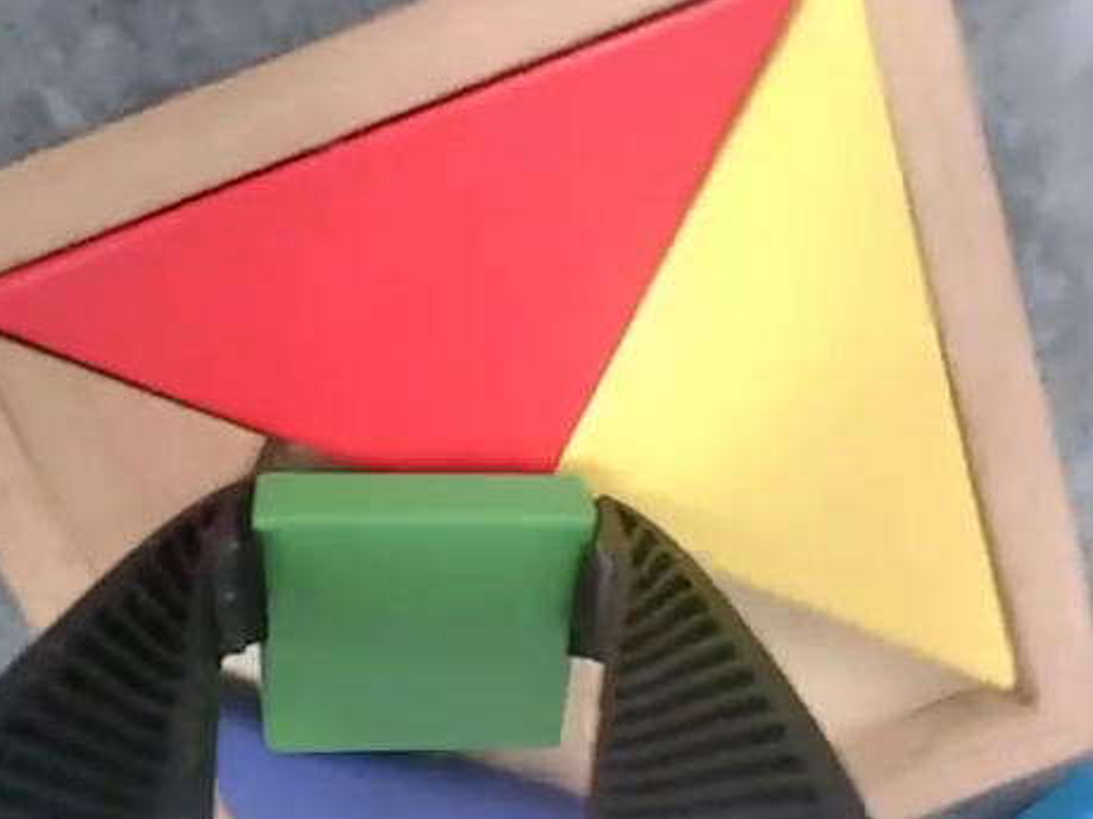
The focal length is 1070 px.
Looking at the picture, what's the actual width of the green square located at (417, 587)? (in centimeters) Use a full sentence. A gripper closing on the green square located at (417, 587) needs an opening of about 3.3 cm.
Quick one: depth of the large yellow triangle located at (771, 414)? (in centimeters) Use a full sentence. In this image, the depth of the large yellow triangle located at (771, 414) is roughly 12.5 cm.
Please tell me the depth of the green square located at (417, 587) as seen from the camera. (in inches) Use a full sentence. The distance between the lens and the green square located at (417, 587) is 4.5 in.
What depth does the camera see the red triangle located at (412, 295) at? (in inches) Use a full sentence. In camera coordinates, the red triangle located at (412, 295) has a depth of 4.6 in.
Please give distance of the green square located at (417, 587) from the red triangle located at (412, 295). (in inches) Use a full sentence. The segment joining the green square located at (417, 587) and the red triangle located at (412, 295) has a length of 1.2 in.
